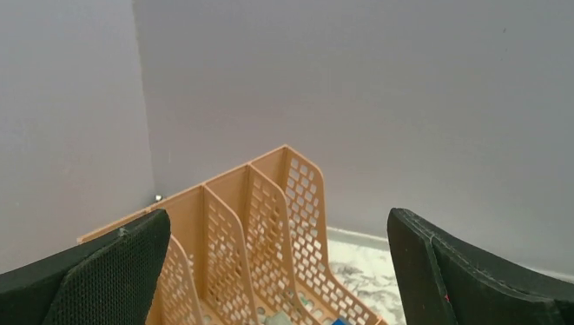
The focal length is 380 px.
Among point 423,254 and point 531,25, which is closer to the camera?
point 423,254

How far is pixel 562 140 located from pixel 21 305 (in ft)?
2.623

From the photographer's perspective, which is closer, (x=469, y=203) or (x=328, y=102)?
(x=328, y=102)

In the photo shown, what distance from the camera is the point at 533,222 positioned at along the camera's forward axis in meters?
0.772

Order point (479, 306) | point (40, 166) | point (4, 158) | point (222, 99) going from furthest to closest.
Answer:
point (222, 99) → point (40, 166) → point (4, 158) → point (479, 306)

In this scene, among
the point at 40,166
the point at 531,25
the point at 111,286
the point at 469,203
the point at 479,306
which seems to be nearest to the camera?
the point at 479,306

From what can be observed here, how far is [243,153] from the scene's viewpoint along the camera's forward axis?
77.5 cm

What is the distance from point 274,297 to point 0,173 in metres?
0.424

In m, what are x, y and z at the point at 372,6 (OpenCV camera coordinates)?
(0.132, -0.239, 0.576)

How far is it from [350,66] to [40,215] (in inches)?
19.85

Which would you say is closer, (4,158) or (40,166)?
(4,158)

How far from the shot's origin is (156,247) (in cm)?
13.4

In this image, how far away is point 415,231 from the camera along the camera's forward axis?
11.8 cm

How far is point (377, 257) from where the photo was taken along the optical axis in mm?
800

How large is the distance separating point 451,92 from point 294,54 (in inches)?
10.82

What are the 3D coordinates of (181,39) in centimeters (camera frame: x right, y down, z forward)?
(-18.1, -21.2, 65.8)

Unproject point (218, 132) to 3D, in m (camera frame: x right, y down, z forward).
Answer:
(-0.136, -0.059, 0.756)

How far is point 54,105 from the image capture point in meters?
0.482

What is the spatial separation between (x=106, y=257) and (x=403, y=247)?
93mm

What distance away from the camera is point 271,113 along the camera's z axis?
71.2cm

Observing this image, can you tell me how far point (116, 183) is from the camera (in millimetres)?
683

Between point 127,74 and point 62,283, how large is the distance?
25.41 inches

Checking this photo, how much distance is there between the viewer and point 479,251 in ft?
0.316
